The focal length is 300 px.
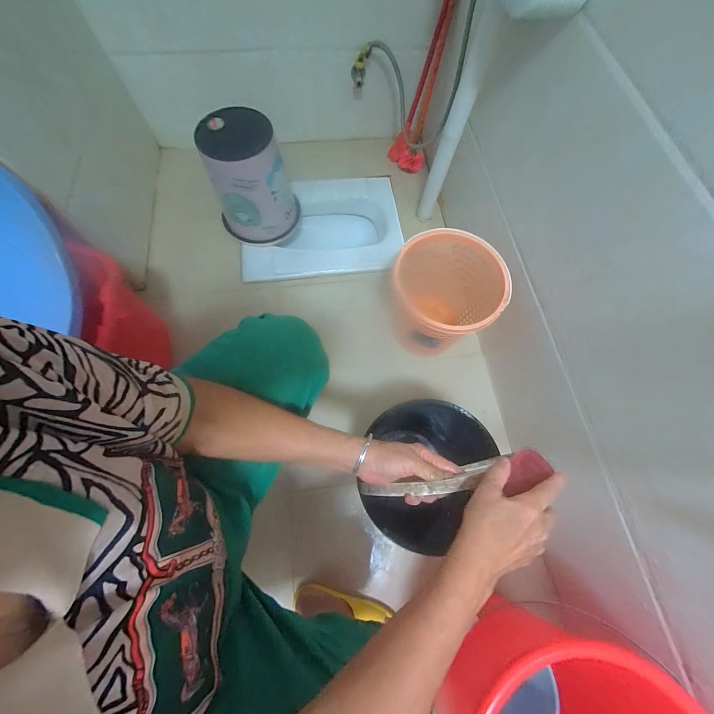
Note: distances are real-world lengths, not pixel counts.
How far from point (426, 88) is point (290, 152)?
56.2cm

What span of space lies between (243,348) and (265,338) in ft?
0.097

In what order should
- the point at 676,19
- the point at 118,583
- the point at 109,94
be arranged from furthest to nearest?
the point at 109,94
the point at 676,19
the point at 118,583

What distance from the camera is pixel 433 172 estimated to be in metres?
0.952

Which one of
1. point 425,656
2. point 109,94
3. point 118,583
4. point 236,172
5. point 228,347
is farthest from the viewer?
point 109,94

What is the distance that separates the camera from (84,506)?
7.58 inches

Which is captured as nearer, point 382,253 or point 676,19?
point 676,19

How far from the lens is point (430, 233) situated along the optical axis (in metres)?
0.710

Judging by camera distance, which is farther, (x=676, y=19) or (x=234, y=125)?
(x=234, y=125)

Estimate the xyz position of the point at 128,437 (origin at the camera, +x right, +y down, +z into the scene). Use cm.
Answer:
(-18.5, 6.5, 24.2)

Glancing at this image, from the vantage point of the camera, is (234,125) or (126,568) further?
(234,125)

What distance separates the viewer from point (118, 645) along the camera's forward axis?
18.2 centimetres

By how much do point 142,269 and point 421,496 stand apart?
3.294 ft

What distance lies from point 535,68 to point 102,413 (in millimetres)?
912

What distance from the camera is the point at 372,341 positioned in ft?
2.938

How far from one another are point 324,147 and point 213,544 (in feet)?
4.770

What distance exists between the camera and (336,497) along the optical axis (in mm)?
760

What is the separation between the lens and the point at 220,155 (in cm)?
78.4

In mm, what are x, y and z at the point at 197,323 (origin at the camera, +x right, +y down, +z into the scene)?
(-521, -110, 978)

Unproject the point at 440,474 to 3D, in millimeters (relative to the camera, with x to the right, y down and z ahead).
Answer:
(101, 144, 365)

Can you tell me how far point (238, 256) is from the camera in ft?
3.347

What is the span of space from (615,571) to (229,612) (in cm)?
66.8

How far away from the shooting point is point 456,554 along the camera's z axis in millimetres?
286
